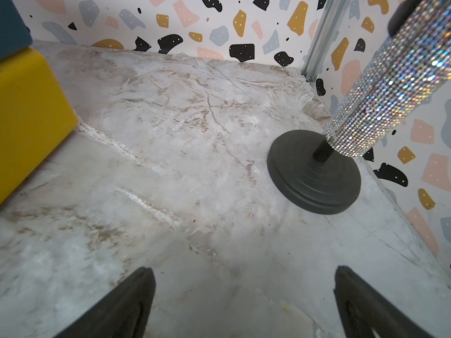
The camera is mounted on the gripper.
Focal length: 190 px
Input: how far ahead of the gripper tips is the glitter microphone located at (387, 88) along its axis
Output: 5.3 centimetres
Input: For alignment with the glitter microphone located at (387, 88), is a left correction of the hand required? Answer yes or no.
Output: No
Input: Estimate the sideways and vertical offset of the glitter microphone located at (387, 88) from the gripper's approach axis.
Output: Right: 8.0 centimetres, up: 7.8 centimetres
